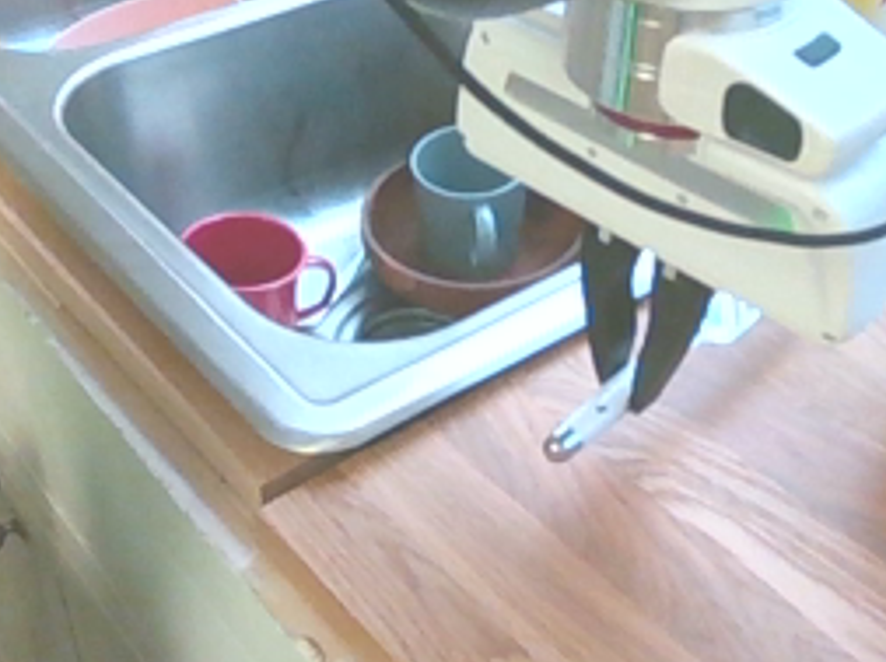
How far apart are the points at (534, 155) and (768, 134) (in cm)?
13.6
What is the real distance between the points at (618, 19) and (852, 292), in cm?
12.8
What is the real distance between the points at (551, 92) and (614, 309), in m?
0.10
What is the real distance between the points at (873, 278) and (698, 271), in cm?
7.8
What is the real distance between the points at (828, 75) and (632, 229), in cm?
11.7
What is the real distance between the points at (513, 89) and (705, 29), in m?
0.12
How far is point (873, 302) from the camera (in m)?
0.51
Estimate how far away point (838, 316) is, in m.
0.50
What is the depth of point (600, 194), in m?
0.57
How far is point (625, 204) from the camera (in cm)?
55.9
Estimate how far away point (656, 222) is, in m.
0.55
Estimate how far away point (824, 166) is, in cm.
46.1
